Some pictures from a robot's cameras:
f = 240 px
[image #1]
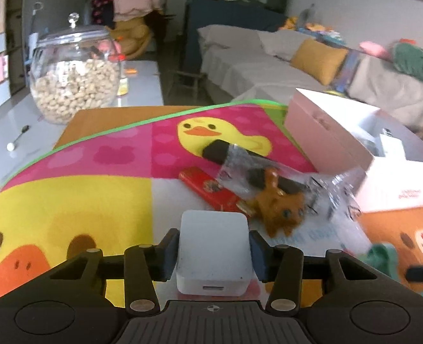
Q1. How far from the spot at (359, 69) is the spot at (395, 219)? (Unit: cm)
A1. 119.3 cm.

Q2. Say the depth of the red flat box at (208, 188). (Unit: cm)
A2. 20.6 cm.

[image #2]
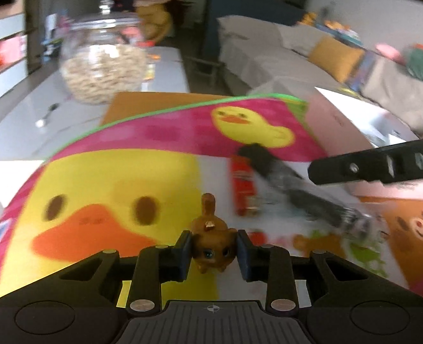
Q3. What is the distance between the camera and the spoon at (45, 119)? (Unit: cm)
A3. 52.4 cm.

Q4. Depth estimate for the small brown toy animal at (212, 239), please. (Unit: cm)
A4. 13.0 cm.

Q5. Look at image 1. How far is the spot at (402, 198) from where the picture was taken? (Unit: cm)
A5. 21.3 cm.

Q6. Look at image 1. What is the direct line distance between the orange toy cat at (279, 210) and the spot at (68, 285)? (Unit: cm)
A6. 14.2 cm.

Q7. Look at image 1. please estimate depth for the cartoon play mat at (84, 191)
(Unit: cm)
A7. 19.0 cm.

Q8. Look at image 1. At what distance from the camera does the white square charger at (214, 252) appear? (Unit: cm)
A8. 12.4 cm.

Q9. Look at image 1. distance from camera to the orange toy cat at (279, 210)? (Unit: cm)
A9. 16.6 cm.

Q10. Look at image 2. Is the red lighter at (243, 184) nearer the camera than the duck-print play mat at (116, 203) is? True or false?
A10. False.

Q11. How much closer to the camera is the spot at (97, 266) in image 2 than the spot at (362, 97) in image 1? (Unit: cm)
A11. 96.8 cm.

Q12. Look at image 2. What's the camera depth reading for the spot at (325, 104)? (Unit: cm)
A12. 33.3 cm.

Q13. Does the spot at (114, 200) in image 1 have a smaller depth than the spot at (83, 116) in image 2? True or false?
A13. True.

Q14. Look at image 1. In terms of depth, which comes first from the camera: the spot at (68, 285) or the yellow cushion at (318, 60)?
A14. The spot at (68, 285).

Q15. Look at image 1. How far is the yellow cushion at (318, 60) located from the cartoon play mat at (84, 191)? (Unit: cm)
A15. 144.6 cm.

